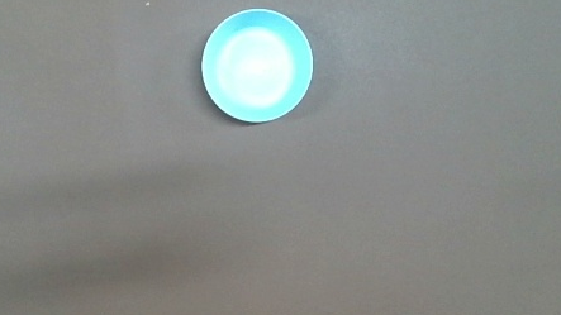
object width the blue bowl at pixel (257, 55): 123 mm
